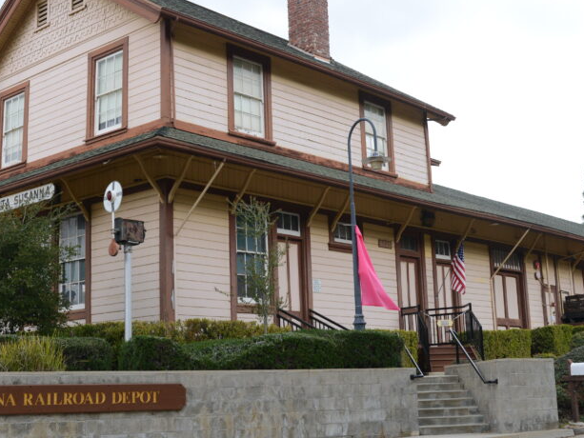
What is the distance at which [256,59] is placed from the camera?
20787 mm

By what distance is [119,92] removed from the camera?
64.4 ft

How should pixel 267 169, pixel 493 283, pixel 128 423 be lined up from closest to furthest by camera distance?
pixel 128 423
pixel 267 169
pixel 493 283

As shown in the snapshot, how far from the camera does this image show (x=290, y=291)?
19.8 metres

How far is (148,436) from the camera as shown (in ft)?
40.4

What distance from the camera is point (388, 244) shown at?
22.7m

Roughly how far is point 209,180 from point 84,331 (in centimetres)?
405

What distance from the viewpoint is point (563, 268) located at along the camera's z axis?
102 ft

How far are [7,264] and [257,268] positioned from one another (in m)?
5.19

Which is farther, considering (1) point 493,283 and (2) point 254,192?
(1) point 493,283

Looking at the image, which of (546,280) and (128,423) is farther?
(546,280)

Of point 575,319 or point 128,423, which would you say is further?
point 575,319

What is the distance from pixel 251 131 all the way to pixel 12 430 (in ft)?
35.2

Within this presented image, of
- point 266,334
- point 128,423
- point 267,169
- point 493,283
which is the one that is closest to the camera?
point 128,423

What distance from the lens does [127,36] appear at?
19644 millimetres

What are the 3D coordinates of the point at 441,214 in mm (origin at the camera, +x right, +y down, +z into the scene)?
(4193, -122, 23890)

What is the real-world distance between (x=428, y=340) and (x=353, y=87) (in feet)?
23.5

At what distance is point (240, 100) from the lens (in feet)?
66.5

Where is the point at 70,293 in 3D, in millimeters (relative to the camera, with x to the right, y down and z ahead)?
(-5066, 1713, 19439)

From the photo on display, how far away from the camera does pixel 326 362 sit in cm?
1518

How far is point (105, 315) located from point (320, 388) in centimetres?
589

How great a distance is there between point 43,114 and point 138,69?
3.60m

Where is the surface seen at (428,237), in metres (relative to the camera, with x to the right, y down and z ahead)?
(3.87, 0.53, 24.20)
